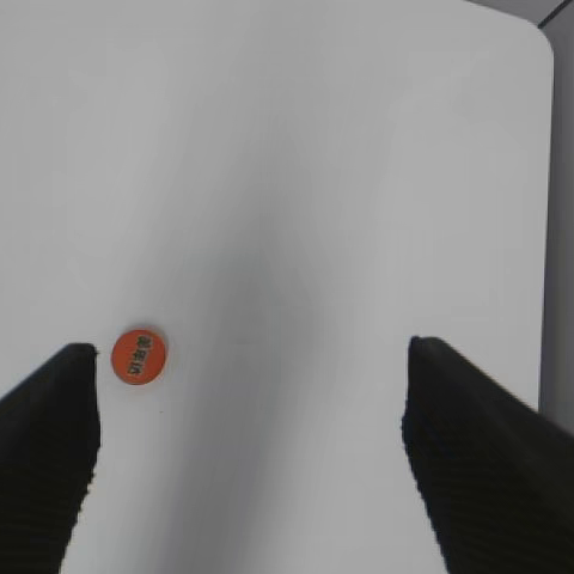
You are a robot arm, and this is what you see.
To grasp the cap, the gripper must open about 3 cm.
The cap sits 30 cm from the camera.
